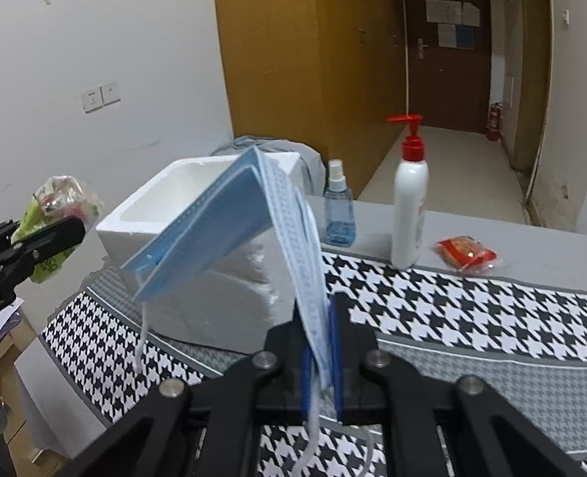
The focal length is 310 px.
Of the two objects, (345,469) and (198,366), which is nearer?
(345,469)

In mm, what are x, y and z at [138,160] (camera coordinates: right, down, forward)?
(-683, -327, 1177)

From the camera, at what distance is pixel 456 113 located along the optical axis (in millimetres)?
3098

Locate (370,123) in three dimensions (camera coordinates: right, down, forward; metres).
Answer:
(0.555, -0.842, 2.070)

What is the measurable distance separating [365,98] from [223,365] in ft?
6.55

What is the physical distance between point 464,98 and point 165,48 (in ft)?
10.90

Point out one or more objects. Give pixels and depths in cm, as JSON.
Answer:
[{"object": "blue face masks", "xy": [240, 221], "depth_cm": 13.2}]

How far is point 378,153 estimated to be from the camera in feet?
7.91

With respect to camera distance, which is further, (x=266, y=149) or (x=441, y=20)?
(x=441, y=20)

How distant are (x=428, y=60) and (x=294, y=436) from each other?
3.85 meters

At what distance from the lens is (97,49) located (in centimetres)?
82.7

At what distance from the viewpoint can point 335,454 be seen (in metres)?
0.21

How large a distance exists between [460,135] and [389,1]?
1754 mm

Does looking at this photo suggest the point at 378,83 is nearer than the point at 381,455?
No

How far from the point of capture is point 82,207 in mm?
163

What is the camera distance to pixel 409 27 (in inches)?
108.65

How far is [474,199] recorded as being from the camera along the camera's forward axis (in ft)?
6.21

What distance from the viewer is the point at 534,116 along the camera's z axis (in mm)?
1816
